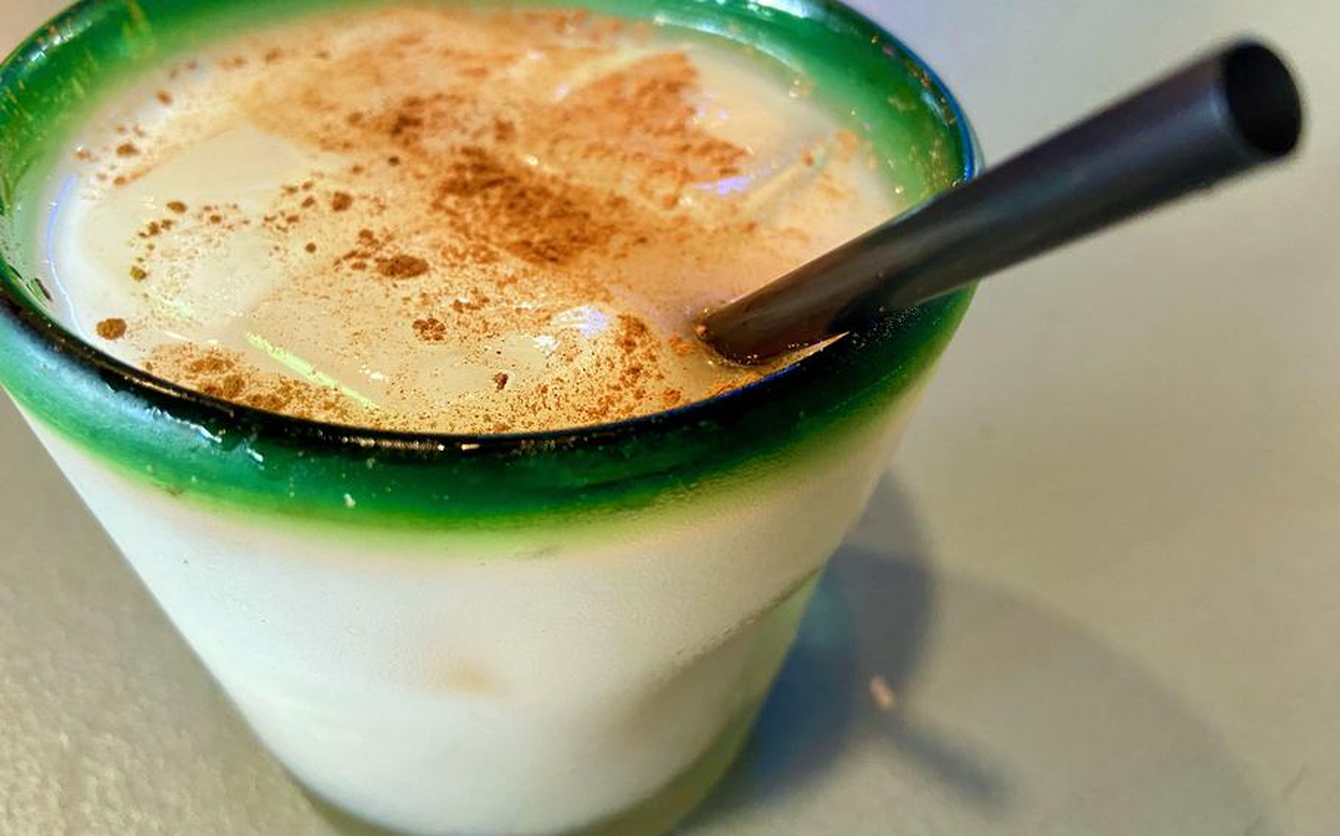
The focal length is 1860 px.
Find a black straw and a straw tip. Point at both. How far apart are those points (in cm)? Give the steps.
Black straw: pixel (1031, 200), depth: about 13.7 cm
Straw tip: pixel (1262, 99), depth: about 12.4 cm
Gap in the image plane: about 1.4 cm
Depth gap = 13.7 - 12.4 = 1.3 cm
Straight-line distance = sqrt(gap in the image plane^2 + depth gap^2) = sqrt(1.4^2 + 1.3^2) = 1.9 cm
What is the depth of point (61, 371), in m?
0.155
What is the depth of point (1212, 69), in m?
0.122
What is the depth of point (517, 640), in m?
0.165
